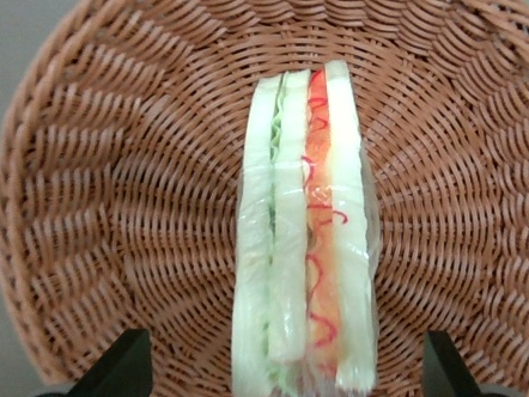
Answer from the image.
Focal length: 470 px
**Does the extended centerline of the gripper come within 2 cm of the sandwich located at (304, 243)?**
No

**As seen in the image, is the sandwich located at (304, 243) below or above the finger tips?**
Above

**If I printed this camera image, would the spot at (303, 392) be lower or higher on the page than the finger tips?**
Lower

